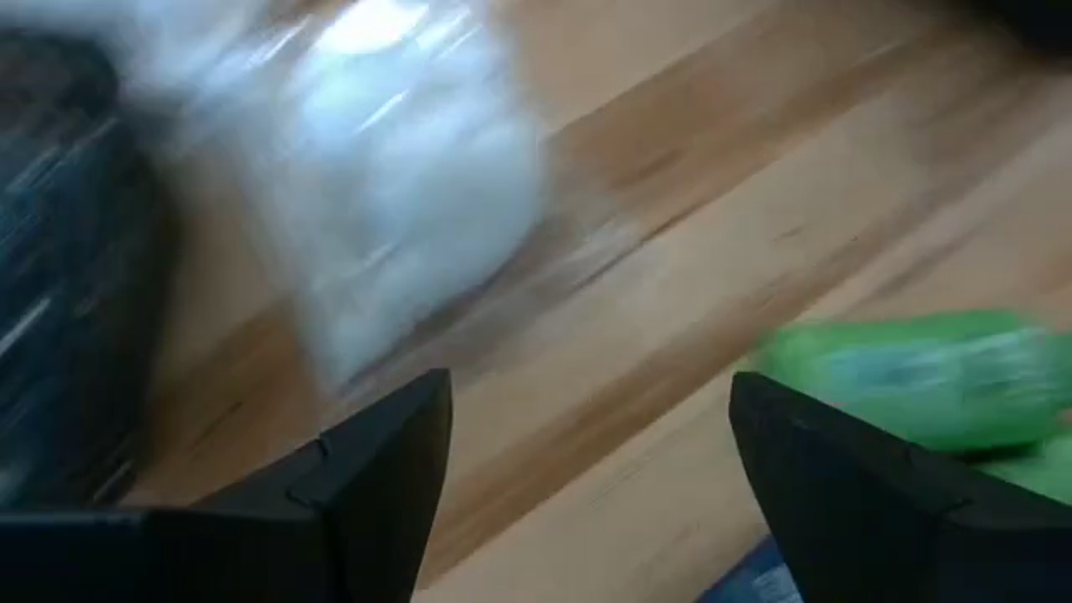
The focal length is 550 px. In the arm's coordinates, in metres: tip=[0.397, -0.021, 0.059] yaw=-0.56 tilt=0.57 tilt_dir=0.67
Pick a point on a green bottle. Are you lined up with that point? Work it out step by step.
Green bottle: pixel (922, 377)
Going straight down, the gripper lands at: (541, 402)
Error right in the picture: about 0.096 m
Error up in the picture: about 0.006 m
Picture right, in the arm's axes = (cos(yaw), sin(yaw)) = (cos(-0.56), sin(-0.56)) = (0.847, -0.531)
Picture up, in the arm's axes = (-sin(yaw), cos(yaw)) = (0.531, 0.847)
Move = error right * picture right + error up * picture up = 0.096 * (0.847, -0.531) + 0.006 * (0.531, 0.847) = (0.084, -0.046) m
Target = tip + move = (0.397, -0.021) + (0.084, -0.046) = (0.481, -0.067) m
Distance to move = sqrt(0.084^2 + (-0.046)^2) = 0.096 m
Lined up (within 0.02 m)? 0.096 >= 0.02, so no
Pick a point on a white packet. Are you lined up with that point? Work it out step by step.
White packet: pixel (394, 185)
Going straight down, the gripper lands at: (541, 402)
Error right in the picture: about -0.042 m
Error up in the picture: about 0.052 m
Picture right, in the arm's axes = (cos(yaw), sin(yaw)) = (cos(-0.56), sin(-0.56)) = (0.847, -0.531)
Picture up, in the arm's axes = (-sin(yaw), cos(yaw)) = (0.531, 0.847)
Move = error right * picture right + error up * picture up = -0.042 * (0.847, -0.531) + 0.052 * (0.531, 0.847) = (-0.008, 0.066) m
Target = tip + move = (0.397, -0.021) + (-0.008, 0.066) = (0.389, 0.045) m
Distance to move = sqrt((-0.008)^2 + 0.066^2) = 0.066 m
Lined up (within 0.02 m)? 0.066 >= 0.02, so no
